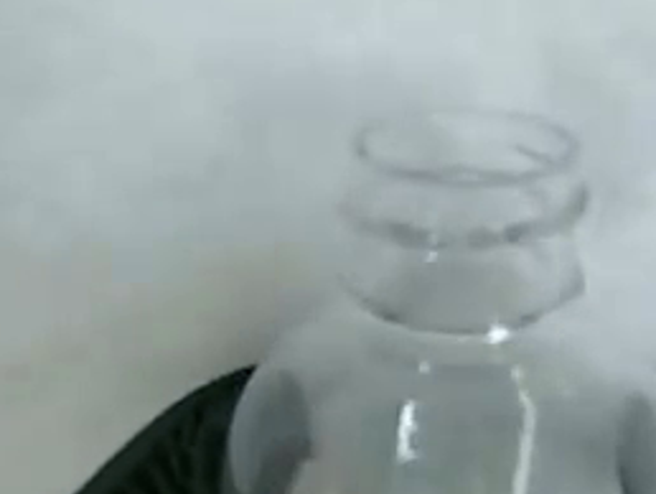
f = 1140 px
Of the point at (x=217, y=141) and the point at (x=26, y=487), the shallower in depth is the point at (x=217, y=141).
The depth of the point at (x=166, y=232) is 125mm.
Measured from the camera, the point at (x=146, y=454) is 117mm away.
The range from the camera to the point at (x=136, y=14) is 115mm.
In camera coordinates, the point at (x=336, y=230) has a depth of 120mm.
